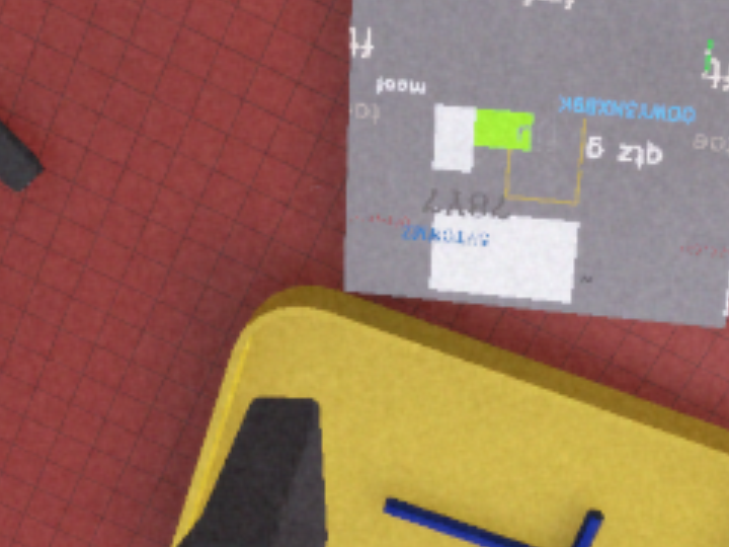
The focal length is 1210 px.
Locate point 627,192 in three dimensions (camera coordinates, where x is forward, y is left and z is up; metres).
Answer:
(0.388, -0.085, 0.026)

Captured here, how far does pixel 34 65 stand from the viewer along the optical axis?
42.1cm

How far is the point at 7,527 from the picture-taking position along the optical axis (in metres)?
0.501

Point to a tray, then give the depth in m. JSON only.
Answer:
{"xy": [527, 478], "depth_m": 0.447}

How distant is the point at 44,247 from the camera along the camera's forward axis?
1.469 feet

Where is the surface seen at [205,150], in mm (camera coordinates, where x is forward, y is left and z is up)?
(422, 54, 42)

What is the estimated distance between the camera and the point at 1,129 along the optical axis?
0.426 m

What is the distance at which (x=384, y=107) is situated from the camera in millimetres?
392

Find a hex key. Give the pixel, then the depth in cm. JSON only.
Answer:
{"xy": [499, 542], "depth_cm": 45.4}

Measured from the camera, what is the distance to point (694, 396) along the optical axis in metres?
0.425

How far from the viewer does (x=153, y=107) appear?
419mm

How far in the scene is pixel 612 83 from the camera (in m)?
0.374
